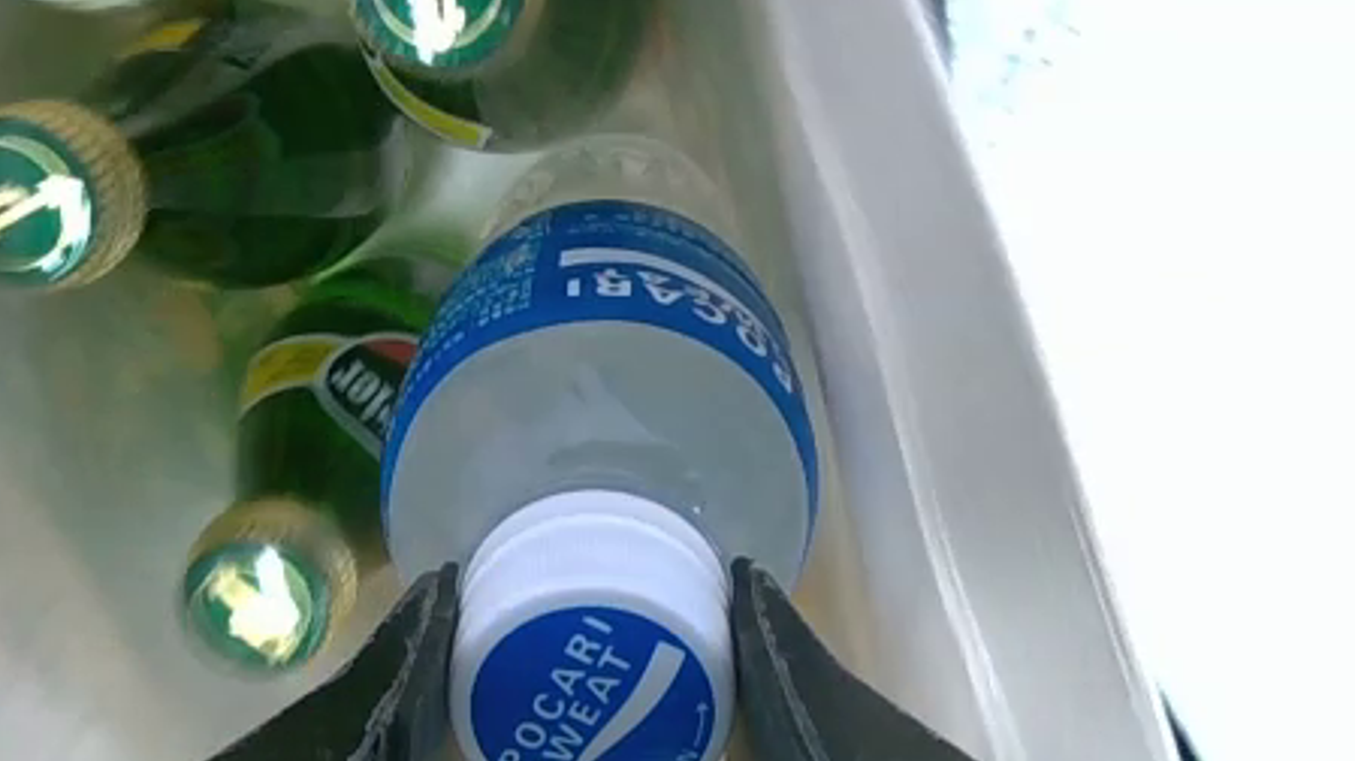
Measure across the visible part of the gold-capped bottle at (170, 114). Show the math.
True size ≈ 5.0 cm
Edges: (169, 26), (173, 271)
Apparent size = √((173 - 169)² + (271 - 26)²) = 245 px
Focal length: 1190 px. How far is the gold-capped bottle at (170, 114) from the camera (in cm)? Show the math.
Depth = focal length · true size / apparent size = 1190 · 5.0 / 245 = 24.3 cm
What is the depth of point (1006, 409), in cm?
12.3
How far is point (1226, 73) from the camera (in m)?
0.350
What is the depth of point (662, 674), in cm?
10.4
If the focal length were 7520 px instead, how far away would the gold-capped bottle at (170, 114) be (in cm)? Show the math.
Depth = focal length · true size / apparent size = 7520 · 5.0 / 245 = 153.5 cm
